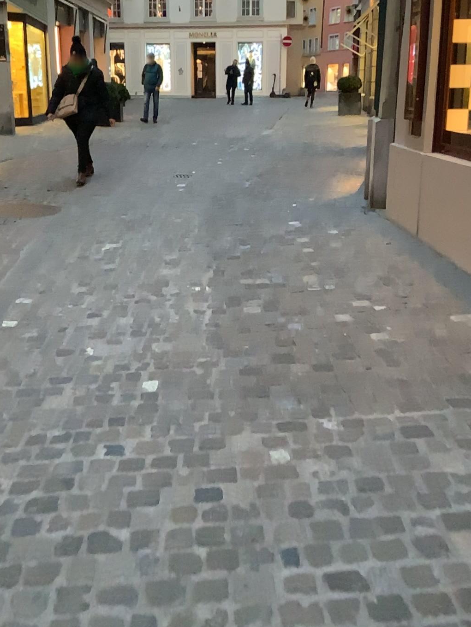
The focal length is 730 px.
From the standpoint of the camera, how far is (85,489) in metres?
2.33

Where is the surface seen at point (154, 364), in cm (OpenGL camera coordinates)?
(-36, -23, -328)

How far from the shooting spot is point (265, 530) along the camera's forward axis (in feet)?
6.93

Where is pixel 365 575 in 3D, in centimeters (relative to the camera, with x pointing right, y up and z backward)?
(33, -66, -193)

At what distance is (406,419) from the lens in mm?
2725

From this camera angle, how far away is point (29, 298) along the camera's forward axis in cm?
423

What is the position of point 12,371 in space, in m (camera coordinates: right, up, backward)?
(-0.98, -0.25, -3.22)

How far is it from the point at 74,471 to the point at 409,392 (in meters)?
1.34

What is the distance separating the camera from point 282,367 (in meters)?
3.22

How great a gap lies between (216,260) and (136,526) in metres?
2.92

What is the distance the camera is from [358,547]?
2.03m

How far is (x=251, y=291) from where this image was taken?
4253 millimetres

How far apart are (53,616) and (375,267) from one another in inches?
128

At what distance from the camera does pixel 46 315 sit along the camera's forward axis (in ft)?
12.9

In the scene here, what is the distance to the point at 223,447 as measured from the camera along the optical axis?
101 inches
